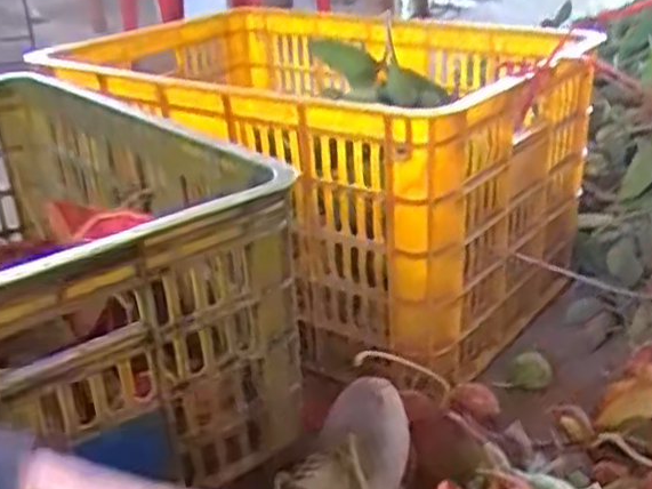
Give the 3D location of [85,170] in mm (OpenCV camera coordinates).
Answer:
(-282, -86, 953)

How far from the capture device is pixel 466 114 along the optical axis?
73.0 cm

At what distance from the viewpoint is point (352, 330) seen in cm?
85.7

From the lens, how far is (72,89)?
915 mm

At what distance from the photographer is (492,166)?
2.625ft

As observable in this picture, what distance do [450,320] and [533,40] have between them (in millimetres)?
449

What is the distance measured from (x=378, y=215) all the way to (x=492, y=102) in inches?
6.08

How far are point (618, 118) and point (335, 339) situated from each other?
61.7cm

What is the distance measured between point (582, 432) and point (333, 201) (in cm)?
32.1

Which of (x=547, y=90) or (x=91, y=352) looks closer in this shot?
(x=91, y=352)

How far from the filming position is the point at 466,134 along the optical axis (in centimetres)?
73.9

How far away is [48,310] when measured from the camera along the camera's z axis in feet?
1.64

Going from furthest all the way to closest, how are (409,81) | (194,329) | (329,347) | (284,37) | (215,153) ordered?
1. (284,37)
2. (409,81)
3. (329,347)
4. (215,153)
5. (194,329)

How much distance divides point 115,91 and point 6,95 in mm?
113

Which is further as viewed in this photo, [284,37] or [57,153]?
[284,37]

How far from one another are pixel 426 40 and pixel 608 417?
1.910 feet

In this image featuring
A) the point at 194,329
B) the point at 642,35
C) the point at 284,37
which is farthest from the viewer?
the point at 642,35

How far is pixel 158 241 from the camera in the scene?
0.53 metres

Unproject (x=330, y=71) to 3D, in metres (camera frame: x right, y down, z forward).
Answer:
(0.007, -0.267, 1.245)

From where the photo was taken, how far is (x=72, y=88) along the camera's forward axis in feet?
2.99

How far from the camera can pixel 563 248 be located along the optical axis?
100.0 cm

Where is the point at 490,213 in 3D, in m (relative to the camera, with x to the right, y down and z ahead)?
(0.168, -0.032, 0.815)
